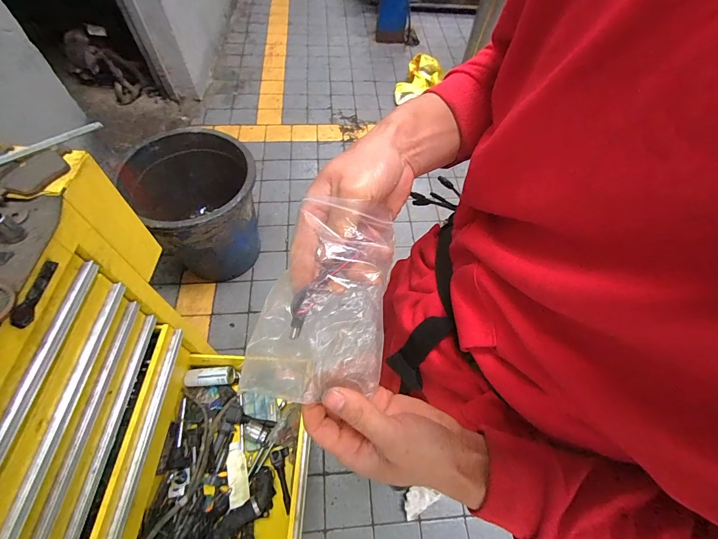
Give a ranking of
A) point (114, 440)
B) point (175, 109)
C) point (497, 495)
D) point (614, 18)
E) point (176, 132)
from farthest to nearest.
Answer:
1. point (175, 109)
2. point (176, 132)
3. point (114, 440)
4. point (497, 495)
5. point (614, 18)

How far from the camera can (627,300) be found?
0.194 metres

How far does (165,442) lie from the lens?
0.992 m

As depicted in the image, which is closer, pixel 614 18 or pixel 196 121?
pixel 614 18

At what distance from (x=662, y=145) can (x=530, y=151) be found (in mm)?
86

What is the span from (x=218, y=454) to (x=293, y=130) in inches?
72.06

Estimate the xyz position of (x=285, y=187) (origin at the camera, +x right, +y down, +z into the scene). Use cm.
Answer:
(-41.3, -46.0, 190.6)

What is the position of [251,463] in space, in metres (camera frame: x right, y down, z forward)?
(-0.319, 0.574, 1.003)

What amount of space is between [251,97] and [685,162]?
2568 mm

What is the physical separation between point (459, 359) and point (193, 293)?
1.424 meters

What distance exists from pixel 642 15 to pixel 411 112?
17.5 centimetres

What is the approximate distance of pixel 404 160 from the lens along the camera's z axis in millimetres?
312

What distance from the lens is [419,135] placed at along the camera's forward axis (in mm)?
321

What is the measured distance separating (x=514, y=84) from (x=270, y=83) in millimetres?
2509

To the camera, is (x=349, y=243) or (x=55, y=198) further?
(x=55, y=198)

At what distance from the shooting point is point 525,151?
9.94 inches

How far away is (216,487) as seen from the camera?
0.956 meters

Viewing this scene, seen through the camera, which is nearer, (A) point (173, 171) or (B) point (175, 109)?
(A) point (173, 171)

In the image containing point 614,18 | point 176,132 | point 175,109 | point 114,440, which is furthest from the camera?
point 175,109

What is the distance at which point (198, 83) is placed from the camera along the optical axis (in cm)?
218.2

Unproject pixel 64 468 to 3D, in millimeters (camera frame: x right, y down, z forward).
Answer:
(-477, 323, 551)

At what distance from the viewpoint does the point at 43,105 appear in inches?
41.82

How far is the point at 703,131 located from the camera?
15.4 centimetres
